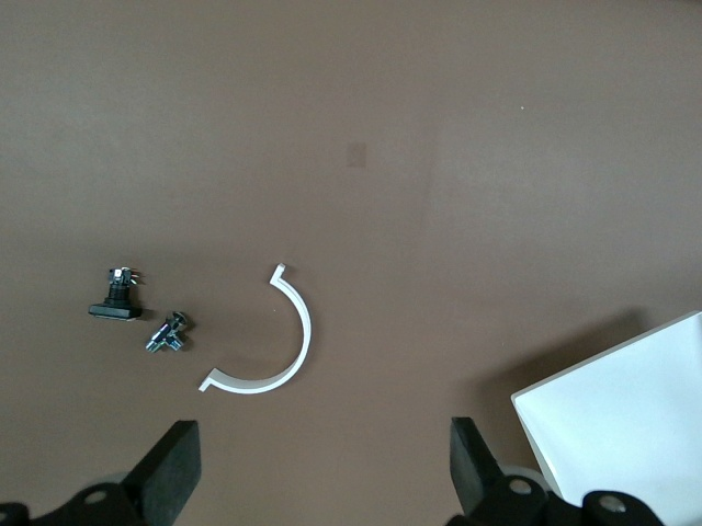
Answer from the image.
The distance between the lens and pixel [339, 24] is 50.4 cm.
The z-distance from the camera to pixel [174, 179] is 52.6 cm.
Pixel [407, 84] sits 51.7 cm from the camera.
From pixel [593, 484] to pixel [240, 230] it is 54.7 cm.
